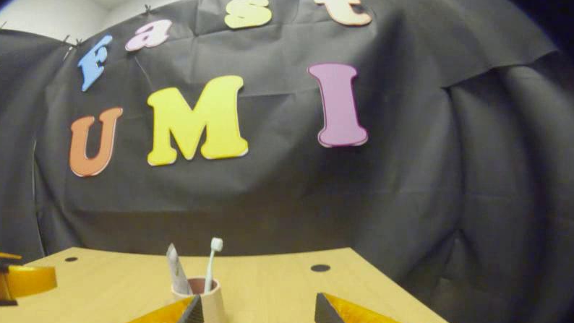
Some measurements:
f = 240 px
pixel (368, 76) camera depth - 70.7 cm
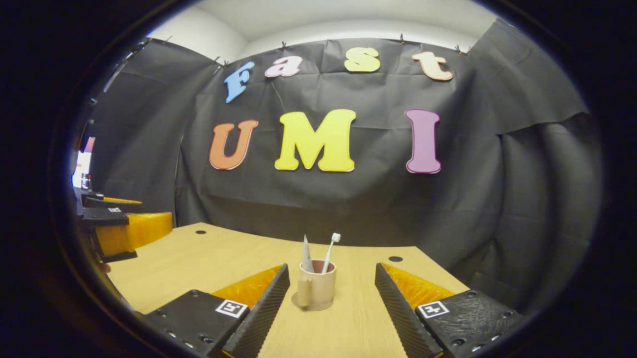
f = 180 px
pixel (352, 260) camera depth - 57.4 cm
